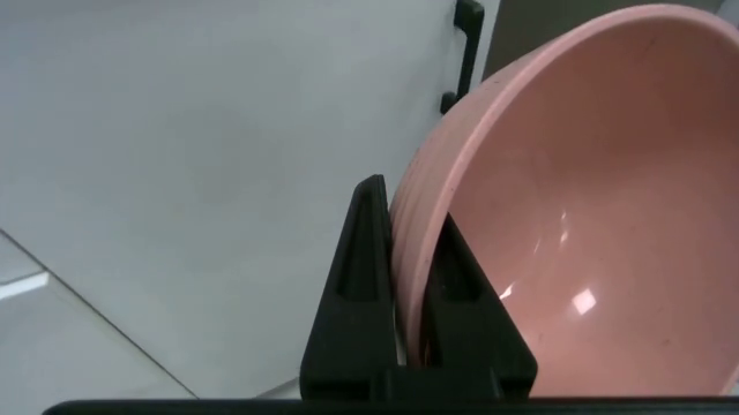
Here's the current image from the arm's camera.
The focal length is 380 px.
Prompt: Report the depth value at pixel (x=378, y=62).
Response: That's 0.292 metres.

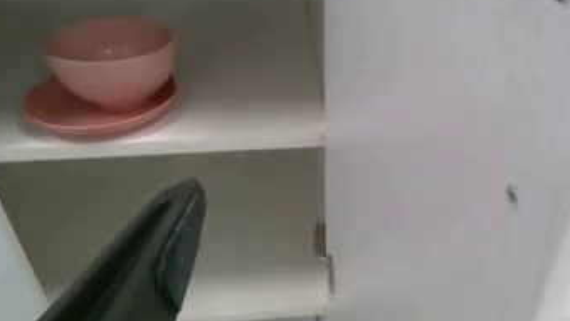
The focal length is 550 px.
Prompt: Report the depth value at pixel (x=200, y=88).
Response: That's 0.726 metres.

